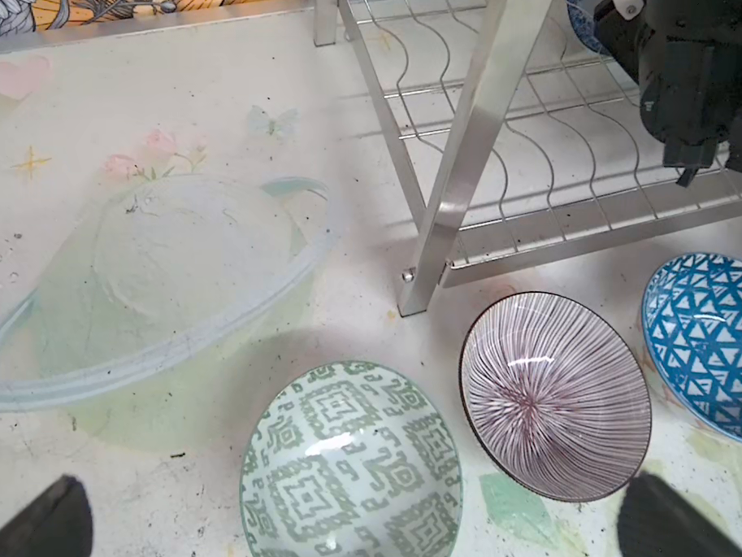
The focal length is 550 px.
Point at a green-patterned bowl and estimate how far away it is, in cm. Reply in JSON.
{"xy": [349, 490], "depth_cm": 33.1}
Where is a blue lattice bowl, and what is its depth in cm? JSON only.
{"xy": [739, 354], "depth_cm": 37.9}
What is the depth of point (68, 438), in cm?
34.3
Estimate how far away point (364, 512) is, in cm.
32.5
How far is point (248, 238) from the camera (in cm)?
42.1
